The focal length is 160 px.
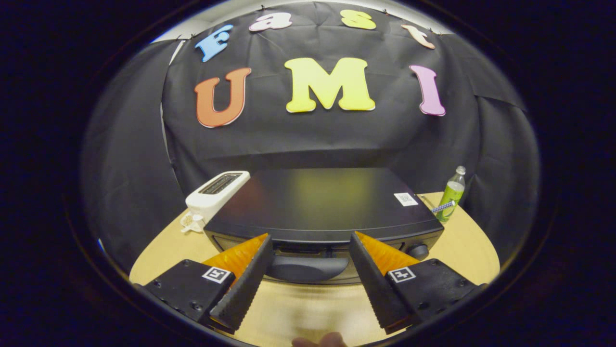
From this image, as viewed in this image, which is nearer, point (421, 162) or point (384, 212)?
point (384, 212)

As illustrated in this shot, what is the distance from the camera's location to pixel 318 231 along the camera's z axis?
163 millimetres

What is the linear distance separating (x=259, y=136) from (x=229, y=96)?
272 millimetres

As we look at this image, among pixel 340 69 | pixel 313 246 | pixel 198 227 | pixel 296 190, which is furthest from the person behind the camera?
pixel 340 69

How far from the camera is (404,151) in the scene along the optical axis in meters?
0.59

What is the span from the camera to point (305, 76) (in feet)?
1.65

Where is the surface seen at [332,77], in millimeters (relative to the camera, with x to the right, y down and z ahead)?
(80, -452, 502)

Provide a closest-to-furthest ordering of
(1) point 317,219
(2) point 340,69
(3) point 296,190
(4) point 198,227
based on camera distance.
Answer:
(1) point 317,219, (3) point 296,190, (4) point 198,227, (2) point 340,69

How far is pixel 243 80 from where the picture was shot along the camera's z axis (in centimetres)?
49.3

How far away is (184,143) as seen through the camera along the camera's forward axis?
21.90 inches

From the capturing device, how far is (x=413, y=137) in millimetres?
565

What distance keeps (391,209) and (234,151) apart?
2.031ft

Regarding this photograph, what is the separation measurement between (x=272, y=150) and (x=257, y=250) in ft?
1.74

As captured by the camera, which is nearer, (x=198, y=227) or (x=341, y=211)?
(x=341, y=211)

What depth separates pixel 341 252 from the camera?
0.15m

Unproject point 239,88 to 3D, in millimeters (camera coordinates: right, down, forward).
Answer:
(-312, -424, 505)

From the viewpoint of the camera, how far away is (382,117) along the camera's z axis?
0.55 meters

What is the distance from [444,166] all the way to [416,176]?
0.22 meters

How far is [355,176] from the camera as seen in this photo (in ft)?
0.99

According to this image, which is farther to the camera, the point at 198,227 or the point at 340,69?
the point at 340,69

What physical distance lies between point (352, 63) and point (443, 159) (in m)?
0.70

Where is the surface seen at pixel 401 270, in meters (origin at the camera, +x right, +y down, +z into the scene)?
(0.053, 0.065, 0.062)

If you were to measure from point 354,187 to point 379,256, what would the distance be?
0.569ft
